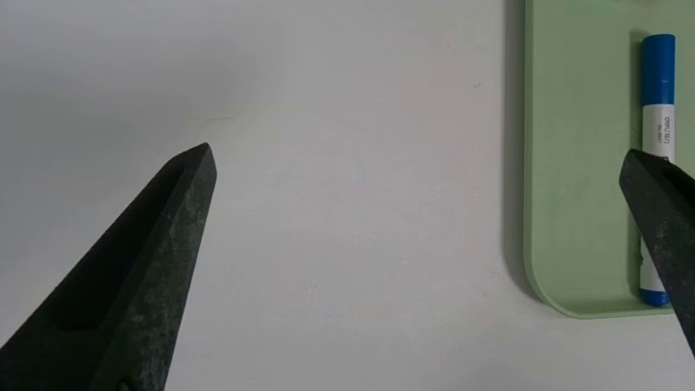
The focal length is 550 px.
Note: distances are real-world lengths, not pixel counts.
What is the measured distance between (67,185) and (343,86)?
0.13 m

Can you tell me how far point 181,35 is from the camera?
0.788 feet

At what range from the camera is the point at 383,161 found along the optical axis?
0.856ft

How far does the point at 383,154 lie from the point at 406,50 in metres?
0.05

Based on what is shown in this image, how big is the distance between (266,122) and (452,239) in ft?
0.35

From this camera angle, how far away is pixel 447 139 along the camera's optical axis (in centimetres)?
26.9

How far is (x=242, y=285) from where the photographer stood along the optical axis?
0.25 meters

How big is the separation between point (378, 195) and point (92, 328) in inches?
7.54

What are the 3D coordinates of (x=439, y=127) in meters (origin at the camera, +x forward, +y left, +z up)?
(0.268, -0.046, 0.034)

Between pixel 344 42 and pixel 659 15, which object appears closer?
pixel 344 42

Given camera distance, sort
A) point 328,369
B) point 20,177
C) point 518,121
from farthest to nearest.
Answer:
point 518,121 → point 328,369 → point 20,177

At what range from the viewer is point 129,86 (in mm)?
236

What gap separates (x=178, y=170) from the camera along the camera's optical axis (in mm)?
112

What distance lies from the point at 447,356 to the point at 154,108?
178 mm

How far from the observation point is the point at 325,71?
255 millimetres

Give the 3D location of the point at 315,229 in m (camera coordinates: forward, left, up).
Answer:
(0.253, 0.014, -0.015)

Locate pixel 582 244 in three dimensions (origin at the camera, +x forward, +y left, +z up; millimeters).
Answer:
(284, -124, -26)

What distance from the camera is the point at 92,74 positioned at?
23.2 cm

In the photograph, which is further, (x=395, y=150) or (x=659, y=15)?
(x=659, y=15)

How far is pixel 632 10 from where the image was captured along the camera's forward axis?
0.29 meters

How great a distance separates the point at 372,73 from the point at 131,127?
0.11 m

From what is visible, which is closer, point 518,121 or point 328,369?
point 328,369

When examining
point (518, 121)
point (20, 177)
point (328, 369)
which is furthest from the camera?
point (518, 121)
